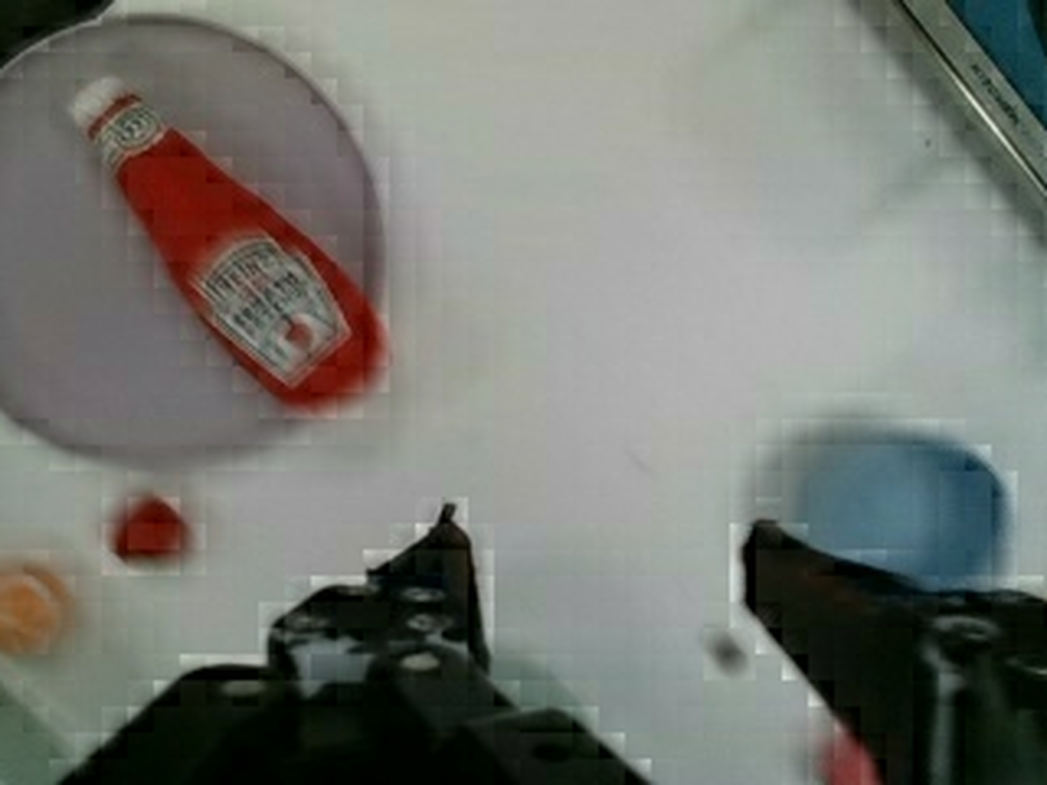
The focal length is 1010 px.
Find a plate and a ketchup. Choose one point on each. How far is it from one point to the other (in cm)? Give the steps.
Plate: at (21, 345), depth ≈ 54.9 cm
Ketchup: at (227, 282), depth ≈ 52.5 cm
Offset in the image plane ≈ 12.0 cm
Depth offset = 54.9 - 52.5 = 2.4 cm
Distance = sqrt(offset in the image plane^2 + depth offset^2) = sqrt(12.0^2 + 2.4^2) = 12.2 cm
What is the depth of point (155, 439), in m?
0.556
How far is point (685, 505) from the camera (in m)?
0.563
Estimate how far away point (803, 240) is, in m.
0.567
